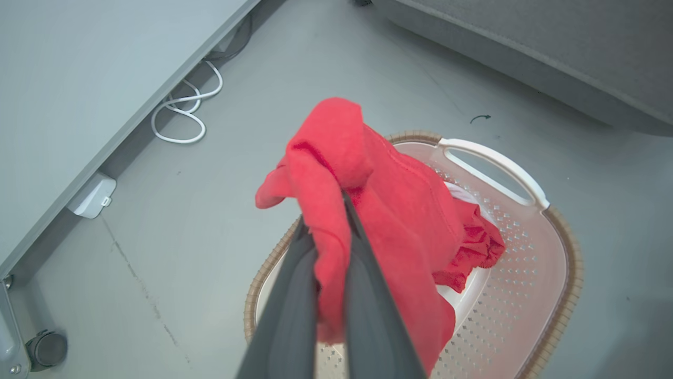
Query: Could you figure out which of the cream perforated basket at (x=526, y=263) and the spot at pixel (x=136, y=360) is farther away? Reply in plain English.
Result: The spot at pixel (x=136, y=360) is deeper.
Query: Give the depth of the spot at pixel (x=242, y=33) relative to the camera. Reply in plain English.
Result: Approximately 61.1 cm.
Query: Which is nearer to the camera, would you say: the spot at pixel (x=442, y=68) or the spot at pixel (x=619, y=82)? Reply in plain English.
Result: The spot at pixel (x=619, y=82) is closest.
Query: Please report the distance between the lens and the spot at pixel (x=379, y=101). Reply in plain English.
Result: Maybe 48.6 cm.
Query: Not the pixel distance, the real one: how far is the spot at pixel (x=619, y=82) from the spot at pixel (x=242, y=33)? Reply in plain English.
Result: The distance is about 68.7 cm.
